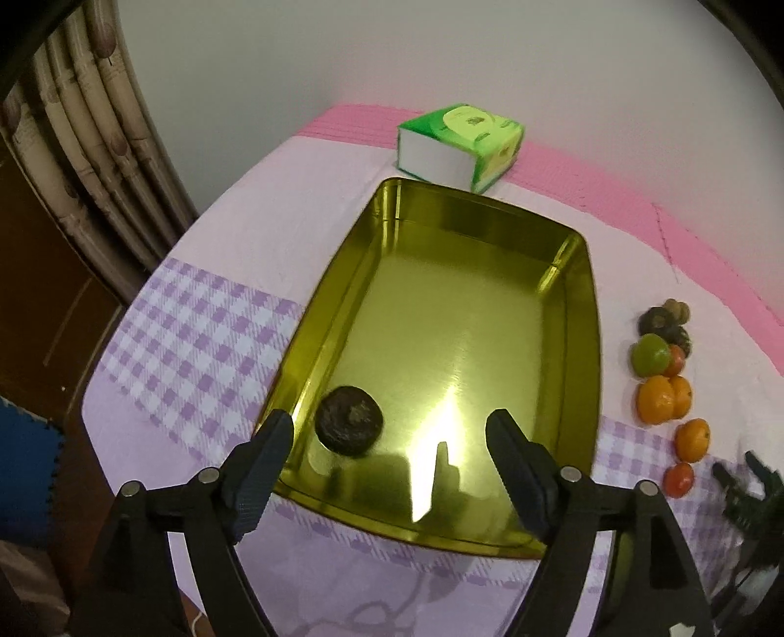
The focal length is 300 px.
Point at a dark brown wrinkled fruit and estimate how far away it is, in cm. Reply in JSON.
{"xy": [349, 421], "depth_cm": 16.1}
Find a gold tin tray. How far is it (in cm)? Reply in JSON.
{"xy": [453, 304], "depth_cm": 22.7}
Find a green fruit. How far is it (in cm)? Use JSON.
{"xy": [646, 350], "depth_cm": 18.6}
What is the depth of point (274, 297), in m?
0.23
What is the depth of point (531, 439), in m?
0.18
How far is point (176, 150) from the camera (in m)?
0.62
